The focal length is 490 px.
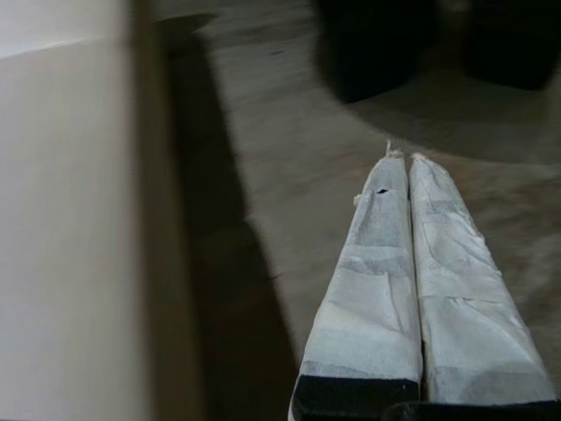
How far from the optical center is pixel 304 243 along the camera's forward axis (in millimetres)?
974

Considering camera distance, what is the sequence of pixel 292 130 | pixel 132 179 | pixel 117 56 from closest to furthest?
pixel 132 179, pixel 117 56, pixel 292 130

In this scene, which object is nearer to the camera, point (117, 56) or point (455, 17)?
point (117, 56)

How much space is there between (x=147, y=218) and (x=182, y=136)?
778 mm

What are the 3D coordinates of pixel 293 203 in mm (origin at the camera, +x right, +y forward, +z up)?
(31, 1055, 15)

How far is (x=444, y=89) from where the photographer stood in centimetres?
126.4

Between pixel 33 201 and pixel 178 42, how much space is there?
1252 mm

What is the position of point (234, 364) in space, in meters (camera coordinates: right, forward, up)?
(-0.071, 0.824, -0.250)

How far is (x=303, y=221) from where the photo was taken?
101.6 cm

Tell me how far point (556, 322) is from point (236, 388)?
539 mm

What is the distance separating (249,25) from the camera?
1652mm

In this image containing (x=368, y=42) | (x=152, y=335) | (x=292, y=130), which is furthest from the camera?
(x=292, y=130)

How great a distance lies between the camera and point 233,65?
1.48 metres

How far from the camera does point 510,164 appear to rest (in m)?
1.04

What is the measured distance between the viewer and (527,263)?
857 millimetres

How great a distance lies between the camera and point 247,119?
128.9 centimetres

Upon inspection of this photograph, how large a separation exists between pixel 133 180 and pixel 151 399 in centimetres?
23.4

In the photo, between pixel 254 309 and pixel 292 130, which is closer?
pixel 254 309

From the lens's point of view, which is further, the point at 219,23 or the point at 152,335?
the point at 219,23

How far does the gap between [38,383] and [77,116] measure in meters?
0.32

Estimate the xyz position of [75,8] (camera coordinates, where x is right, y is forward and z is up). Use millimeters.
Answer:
(-317, 817, 319)

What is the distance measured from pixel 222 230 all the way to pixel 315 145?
31.6 centimetres

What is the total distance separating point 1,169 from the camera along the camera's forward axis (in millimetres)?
527
